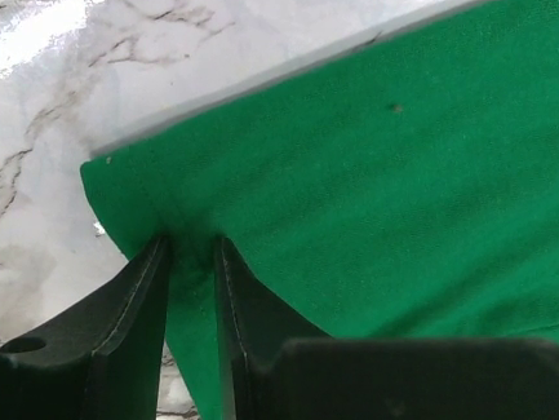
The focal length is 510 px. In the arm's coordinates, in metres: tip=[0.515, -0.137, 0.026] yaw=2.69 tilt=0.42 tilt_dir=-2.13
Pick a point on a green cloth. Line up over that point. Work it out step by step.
Green cloth: pixel (421, 186)
Where the gripper would land: (189, 247)
Error right in the image ≈ 0.065 m
Error up in the image ≈ 0.020 m
Image right, in the arm's axes = (cos(yaw), sin(yaw)) = (cos(2.69), sin(2.69)) = (-0.900, 0.436)
Image up, in the arm's axes = (-sin(yaw), cos(yaw)) = (-0.436, -0.900)
Move = error right × image right + error up × image up = 0.065 × (-0.900, 0.436) + 0.020 × (-0.436, -0.900) = (-0.067, 0.010) m
Goal = tip + move = (0.515, -0.137) + (-0.067, 0.010) = (0.448, -0.127) m
Distance to move = √((-0.067)² + 0.010²) = 0.068 m
Lined up before moving (within 0.02 m)? 0.068 ≥ 0.02, so no
